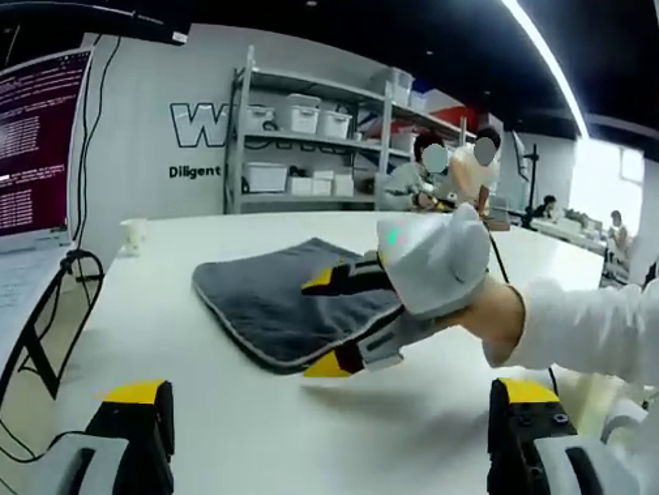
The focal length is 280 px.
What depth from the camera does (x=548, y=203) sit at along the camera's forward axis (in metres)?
3.64

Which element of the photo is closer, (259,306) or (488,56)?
(259,306)

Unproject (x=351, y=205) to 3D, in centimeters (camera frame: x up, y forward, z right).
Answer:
(51.7, 338.7, 27.3)

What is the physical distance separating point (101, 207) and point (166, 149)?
2.752 feet

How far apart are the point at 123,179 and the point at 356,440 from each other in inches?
109.32

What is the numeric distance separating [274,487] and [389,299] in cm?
34.2

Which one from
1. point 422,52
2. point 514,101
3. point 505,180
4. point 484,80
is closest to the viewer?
point 422,52

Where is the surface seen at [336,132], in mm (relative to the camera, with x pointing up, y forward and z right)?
(1077, 2435, 62)

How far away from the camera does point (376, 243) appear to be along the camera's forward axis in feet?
2.77

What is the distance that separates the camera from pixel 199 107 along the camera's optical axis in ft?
7.38

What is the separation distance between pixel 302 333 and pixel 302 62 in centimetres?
322.3

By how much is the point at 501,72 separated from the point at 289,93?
9.704ft

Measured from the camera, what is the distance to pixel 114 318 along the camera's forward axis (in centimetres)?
31.0

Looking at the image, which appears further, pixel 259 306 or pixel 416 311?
pixel 259 306

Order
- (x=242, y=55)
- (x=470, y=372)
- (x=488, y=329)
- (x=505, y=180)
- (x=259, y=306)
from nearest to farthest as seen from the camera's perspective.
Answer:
(x=488, y=329), (x=470, y=372), (x=259, y=306), (x=242, y=55), (x=505, y=180)

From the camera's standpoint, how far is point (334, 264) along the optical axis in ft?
1.89

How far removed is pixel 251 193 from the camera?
237.0 centimetres

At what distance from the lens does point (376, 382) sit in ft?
0.88

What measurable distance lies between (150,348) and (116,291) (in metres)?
0.20

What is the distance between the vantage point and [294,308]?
0.39 m

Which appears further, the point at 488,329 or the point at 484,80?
the point at 484,80

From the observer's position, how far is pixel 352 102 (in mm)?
2961

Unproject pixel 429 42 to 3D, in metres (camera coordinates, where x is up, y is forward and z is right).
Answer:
(2.455, 2.458, 1.189)
